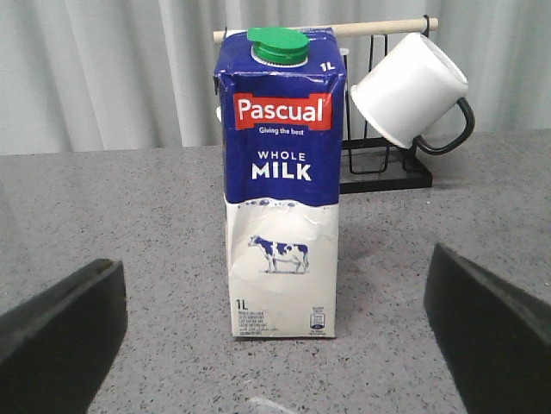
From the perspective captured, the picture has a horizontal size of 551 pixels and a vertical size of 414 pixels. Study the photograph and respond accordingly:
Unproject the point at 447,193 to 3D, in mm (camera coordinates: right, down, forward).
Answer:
(196, 7, 486)

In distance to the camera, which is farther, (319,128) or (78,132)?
(78,132)

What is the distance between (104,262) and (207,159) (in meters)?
0.506

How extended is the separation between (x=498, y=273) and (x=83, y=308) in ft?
1.188

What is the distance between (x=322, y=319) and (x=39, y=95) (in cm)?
55.0

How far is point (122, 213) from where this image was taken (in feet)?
1.574

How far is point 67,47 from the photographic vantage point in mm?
595

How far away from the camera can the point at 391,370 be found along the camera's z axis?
0.923 feet

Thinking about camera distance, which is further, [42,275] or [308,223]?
[42,275]

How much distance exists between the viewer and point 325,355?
0.294 metres

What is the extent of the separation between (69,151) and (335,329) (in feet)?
1.749

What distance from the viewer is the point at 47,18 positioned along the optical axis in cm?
58.4

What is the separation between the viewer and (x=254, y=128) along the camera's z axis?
23.9 centimetres

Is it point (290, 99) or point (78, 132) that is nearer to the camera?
point (290, 99)

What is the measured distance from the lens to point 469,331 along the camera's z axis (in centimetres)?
8.5

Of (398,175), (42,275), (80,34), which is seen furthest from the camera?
(80,34)

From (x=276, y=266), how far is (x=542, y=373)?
21.6cm

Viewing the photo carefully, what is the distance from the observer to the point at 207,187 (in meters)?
0.527

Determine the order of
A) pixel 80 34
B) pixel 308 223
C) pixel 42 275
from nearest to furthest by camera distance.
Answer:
pixel 308 223 < pixel 42 275 < pixel 80 34

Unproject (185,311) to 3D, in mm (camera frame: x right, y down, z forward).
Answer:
(-72, 99, 338)

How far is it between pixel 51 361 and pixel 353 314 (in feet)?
0.929

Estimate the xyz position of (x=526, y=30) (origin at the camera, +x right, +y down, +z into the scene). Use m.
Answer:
(0.363, -0.228, 0.617)

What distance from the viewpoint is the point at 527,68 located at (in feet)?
2.158
